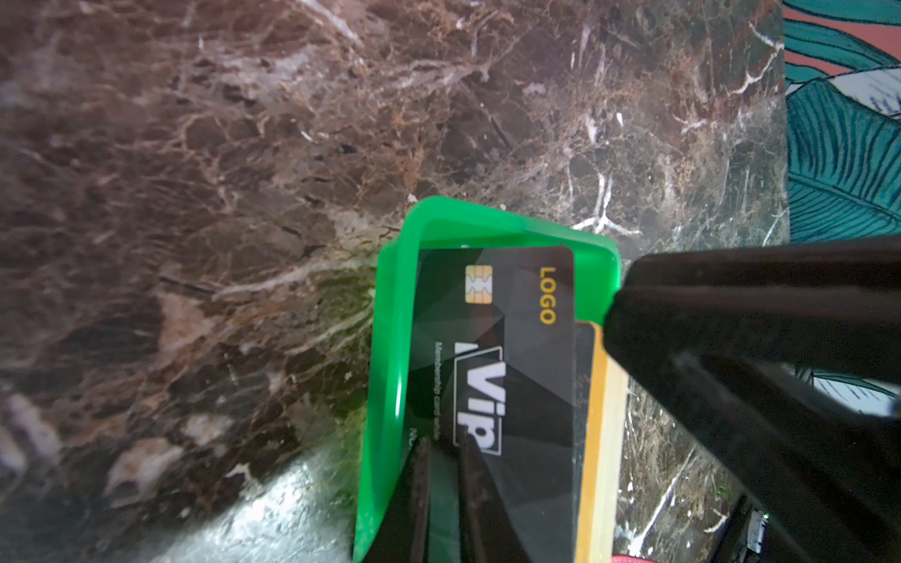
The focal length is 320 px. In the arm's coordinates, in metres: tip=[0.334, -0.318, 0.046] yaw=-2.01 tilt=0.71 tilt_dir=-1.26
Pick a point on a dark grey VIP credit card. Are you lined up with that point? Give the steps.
Dark grey VIP credit card: pixel (489, 382)
Going straight down, the gripper lands at: (438, 454)
Offset right in the image ≈ 0.013 m
Offset up in the image ≈ 0.020 m
Image right, in the arm's axes = (cos(yaw), sin(yaw)) = (cos(-2.01), sin(-2.01)) = (-0.425, -0.905)
Image up, in the arm's axes = (-sin(yaw), cos(yaw)) = (0.905, -0.425)
Move = offset right × image right + offset up × image up = 0.013 × (-0.425, -0.905) + 0.020 × (0.905, -0.425) = (0.013, -0.020) m
New position = tip + move = (0.334, -0.318) + (0.013, -0.020) = (0.347, -0.338) m
Distance to move = √(0.013² + (-0.020)²) = 0.024 m
Lined up (within 0.02 m)? 0.024 ≥ 0.02, so no
